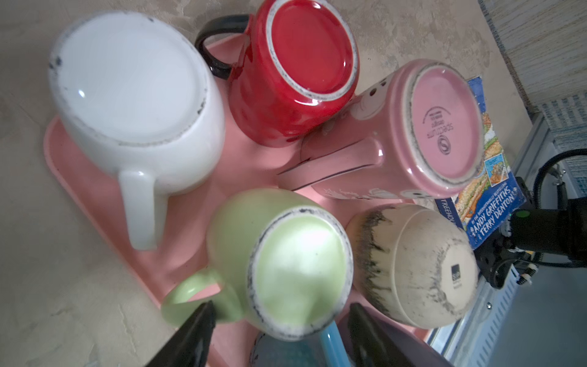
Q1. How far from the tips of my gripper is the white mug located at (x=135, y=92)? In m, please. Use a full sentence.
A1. The Euclidean distance from the gripper fingertips to the white mug located at (x=135, y=92) is 0.10 meters.

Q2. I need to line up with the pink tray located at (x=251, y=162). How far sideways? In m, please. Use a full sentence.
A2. The off-center distance of the pink tray located at (x=251, y=162) from the gripper centerline is 0.03 meters to the left.

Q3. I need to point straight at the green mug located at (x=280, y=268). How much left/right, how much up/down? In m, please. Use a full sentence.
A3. Aligning the claw with the green mug located at (x=280, y=268) in the gripper frame takes 0.00 meters to the right and 0.01 meters up.

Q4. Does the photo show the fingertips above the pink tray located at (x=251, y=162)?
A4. No.

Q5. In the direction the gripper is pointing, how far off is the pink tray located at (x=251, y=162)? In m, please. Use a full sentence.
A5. The axial distance from the jaws to the pink tray located at (x=251, y=162) is 0.12 meters.

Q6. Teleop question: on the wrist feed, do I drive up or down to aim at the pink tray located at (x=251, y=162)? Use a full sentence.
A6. The gripper, to aim squarely at the pink tray located at (x=251, y=162), must move in the image up.

